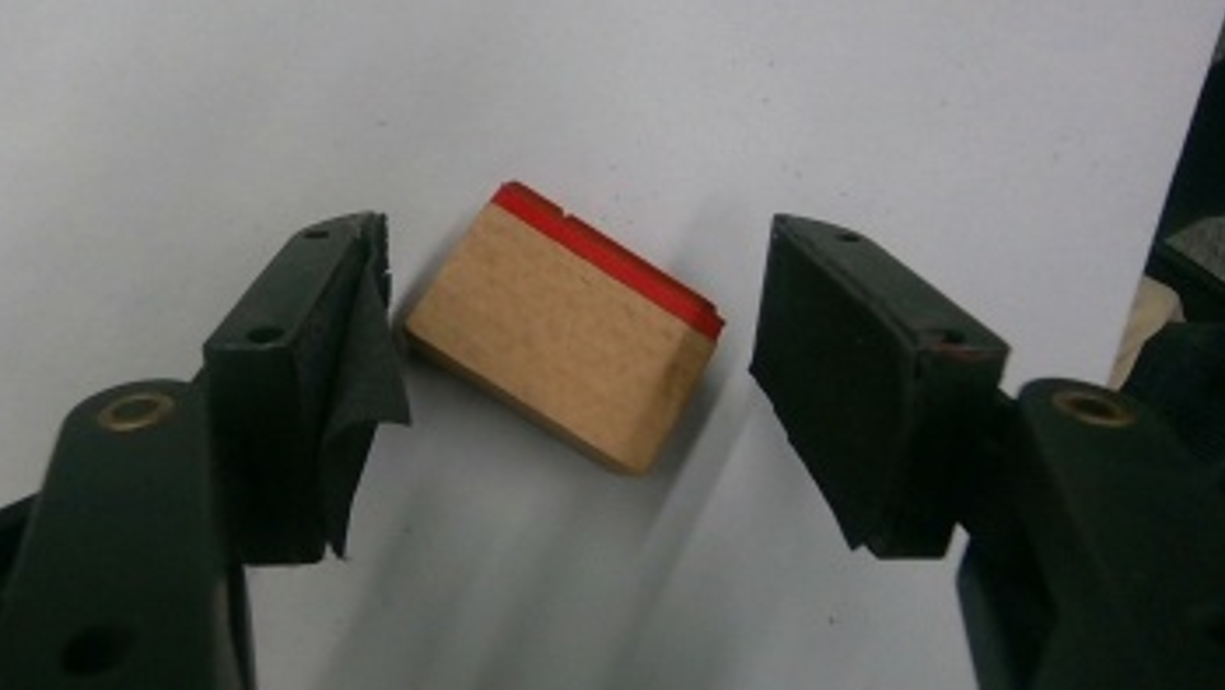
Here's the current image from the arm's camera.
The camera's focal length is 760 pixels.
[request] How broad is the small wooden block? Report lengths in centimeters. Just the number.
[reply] 2.4
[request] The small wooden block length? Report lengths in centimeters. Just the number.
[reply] 3.4
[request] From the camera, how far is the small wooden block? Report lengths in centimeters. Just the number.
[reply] 9.6
